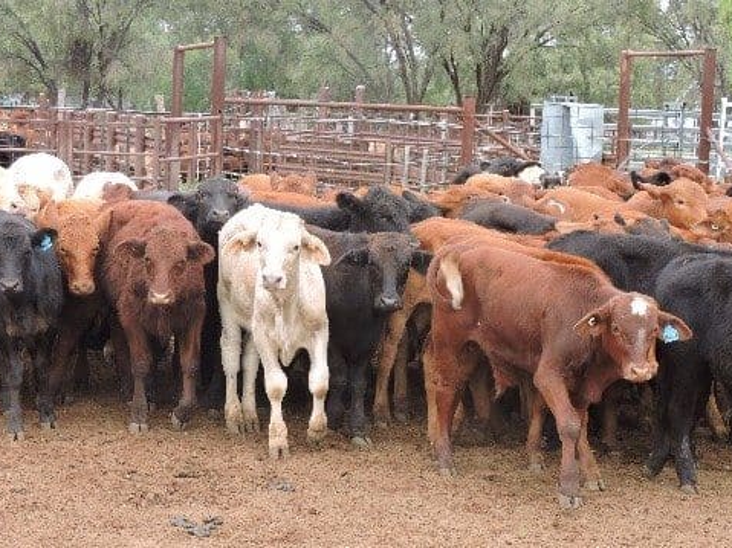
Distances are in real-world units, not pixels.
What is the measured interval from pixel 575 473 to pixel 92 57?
115 ft

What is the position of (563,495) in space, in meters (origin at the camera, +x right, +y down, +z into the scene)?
(1.00, 1.13, 6.76)

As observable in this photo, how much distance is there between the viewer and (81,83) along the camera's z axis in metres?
39.9

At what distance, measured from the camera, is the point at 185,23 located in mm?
40332

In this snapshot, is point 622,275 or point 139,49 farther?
point 139,49

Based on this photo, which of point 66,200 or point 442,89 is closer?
point 66,200

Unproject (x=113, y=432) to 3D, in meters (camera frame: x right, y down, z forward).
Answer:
(-1.53, 0.97, 8.24)

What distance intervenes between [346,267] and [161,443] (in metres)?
1.53

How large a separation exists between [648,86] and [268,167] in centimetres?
2965

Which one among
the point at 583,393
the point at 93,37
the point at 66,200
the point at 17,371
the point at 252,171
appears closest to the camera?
the point at 583,393

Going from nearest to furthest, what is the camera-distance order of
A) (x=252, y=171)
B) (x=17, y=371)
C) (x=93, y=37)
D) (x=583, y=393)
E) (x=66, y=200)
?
(x=583, y=393) < (x=17, y=371) < (x=66, y=200) < (x=252, y=171) < (x=93, y=37)

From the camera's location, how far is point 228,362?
8.42 m

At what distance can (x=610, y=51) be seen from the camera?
40.9 metres

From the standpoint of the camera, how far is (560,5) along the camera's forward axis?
3502 centimetres

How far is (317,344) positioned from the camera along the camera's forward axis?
8007 millimetres

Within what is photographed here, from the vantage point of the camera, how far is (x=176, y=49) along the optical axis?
17543mm

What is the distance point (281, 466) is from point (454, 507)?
1.18 meters

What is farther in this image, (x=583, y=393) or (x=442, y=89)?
(x=442, y=89)

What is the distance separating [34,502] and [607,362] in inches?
117

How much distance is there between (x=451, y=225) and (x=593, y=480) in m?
2.58

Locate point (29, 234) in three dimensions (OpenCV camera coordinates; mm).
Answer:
(-2050, -243, 8278)

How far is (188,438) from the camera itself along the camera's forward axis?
26.6ft

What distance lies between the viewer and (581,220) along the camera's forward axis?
1091 cm
